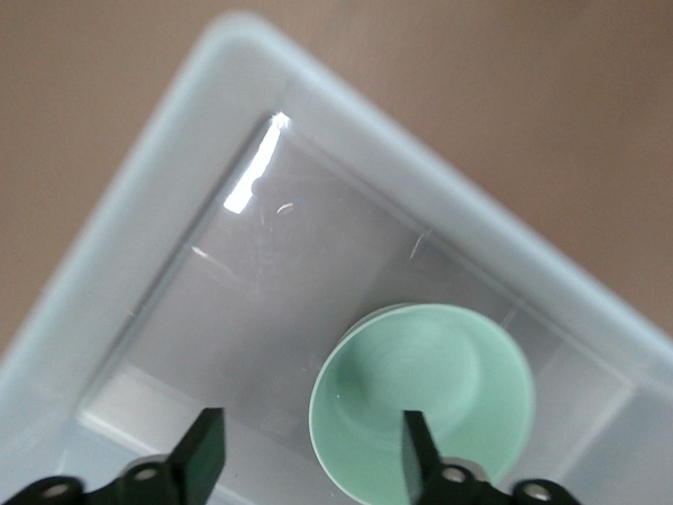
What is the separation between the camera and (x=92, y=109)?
23.7 centimetres

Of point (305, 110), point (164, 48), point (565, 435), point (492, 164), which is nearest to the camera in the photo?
point (305, 110)

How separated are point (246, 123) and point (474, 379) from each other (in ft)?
0.66

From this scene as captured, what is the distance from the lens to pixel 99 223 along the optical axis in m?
0.15

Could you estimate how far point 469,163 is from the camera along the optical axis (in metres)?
0.25

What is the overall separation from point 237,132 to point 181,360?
13.8 centimetres

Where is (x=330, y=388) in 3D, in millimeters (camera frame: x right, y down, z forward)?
(-3, 83, 265)

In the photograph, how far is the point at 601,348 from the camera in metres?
0.27

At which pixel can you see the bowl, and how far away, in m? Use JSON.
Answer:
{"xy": [438, 382], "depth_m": 0.272}

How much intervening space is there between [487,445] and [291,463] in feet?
0.40

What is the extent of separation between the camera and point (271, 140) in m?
0.24

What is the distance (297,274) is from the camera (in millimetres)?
257

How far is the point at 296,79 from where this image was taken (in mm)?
154

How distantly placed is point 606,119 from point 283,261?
0.681 ft

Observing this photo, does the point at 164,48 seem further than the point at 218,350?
No

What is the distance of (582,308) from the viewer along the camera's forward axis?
0.593ft

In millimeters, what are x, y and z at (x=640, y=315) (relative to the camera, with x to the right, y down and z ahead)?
(196, 41, 275)
